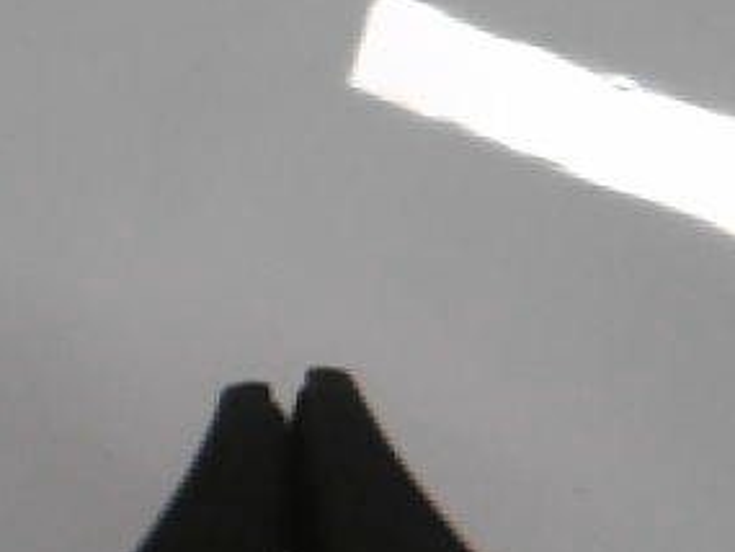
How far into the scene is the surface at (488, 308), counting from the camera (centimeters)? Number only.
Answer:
21.4
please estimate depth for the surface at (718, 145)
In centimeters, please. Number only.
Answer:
22.3
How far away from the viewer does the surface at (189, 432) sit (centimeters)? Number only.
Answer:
20.7
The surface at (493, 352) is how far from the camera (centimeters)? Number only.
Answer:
21.2
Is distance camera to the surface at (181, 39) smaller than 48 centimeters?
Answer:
yes
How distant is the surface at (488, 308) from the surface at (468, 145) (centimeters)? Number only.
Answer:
2.9
